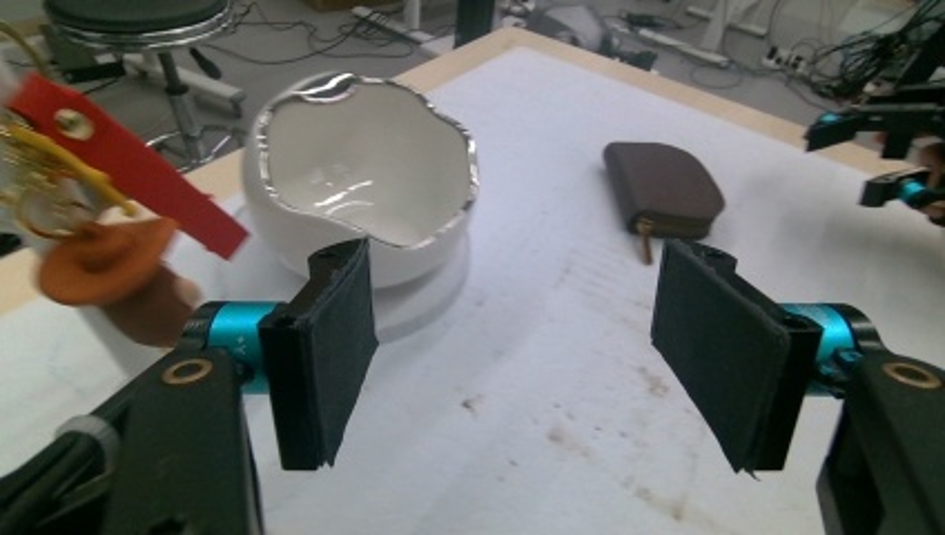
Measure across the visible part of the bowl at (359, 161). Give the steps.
Physical size ≈ 12.7 cm
Opposite edges: (243, 161), (476, 198)
Size in pixels = √((476 - 243)² + (198 - 161)²) = 236 px
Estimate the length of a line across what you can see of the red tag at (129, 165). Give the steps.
Physical size ≈ 1.8 cm
Opposite edges: (115, 187), (144, 145)
Size in pixels = √((144 - 115)² + (187 - 145)²) = 51 px
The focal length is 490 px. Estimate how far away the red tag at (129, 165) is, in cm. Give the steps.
Depth = focal length · physical size / size in pixels = 490 · 1.8 / 51 = 17.3 cm
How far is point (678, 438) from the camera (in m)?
0.271
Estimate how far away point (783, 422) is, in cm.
7.3
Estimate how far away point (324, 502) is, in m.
0.226
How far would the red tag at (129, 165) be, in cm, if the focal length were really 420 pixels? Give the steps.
Depth = focal length · physical size / size in pixels = 420 · 1.8 / 51 = 14.8 cm
